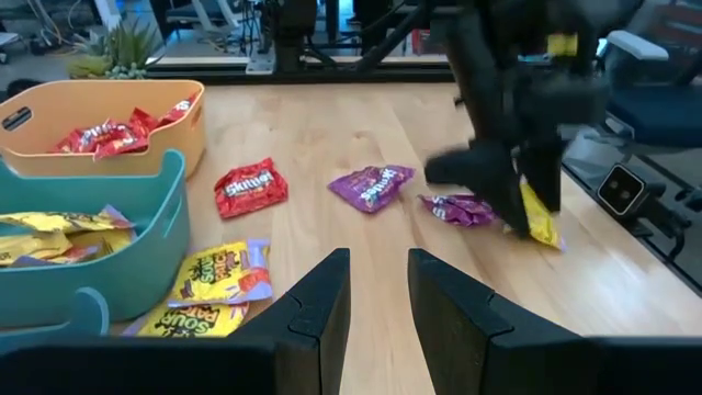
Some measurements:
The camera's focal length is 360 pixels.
**If a robot asked for the item further right, in the camera's view, chose wrongly, which did it take, the yellow candy packet at (205, 319) or the purple crinkly candy packet at (369, 188)? Format: JSON**
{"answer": "the yellow candy packet"}

**Would moving the purple crinkly candy packet at (369, 188) leftward in the camera view bring it horizontally closer to the yellow candy packet at (205, 319)? Format: JSON**
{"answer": "yes"}

**First claim: the purple crinkly candy packet at (369, 188) is nearer the camera than the yellow candy packet at (205, 319). Second claim: the yellow candy packet at (205, 319) is nearer the camera than the purple crinkly candy packet at (369, 188). Which is true, the second claim or the first claim? Format: JSON**
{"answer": "the second claim"}

